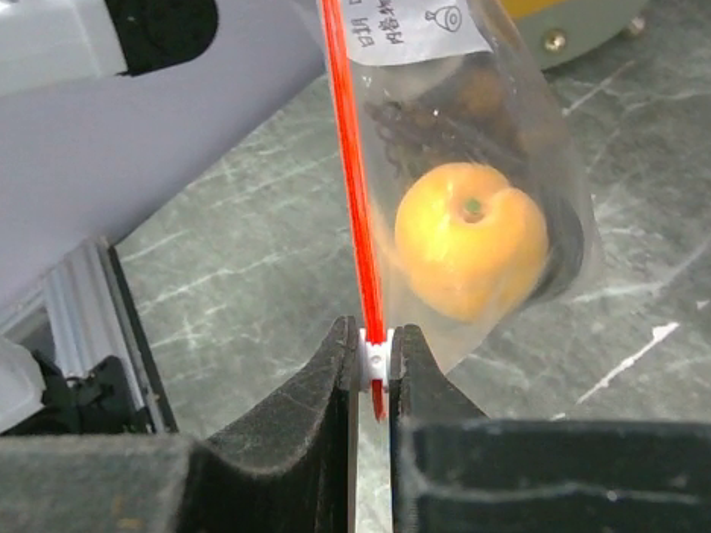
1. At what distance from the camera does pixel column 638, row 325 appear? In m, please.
about 0.460 m
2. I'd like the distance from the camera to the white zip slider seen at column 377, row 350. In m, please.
about 0.122 m
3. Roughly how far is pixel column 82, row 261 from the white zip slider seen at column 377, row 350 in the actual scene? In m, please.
about 0.772 m
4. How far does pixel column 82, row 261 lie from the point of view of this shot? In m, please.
about 0.806 m
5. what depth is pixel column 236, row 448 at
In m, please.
about 0.075 m
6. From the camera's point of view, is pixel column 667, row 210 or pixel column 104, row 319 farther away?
pixel column 104, row 319
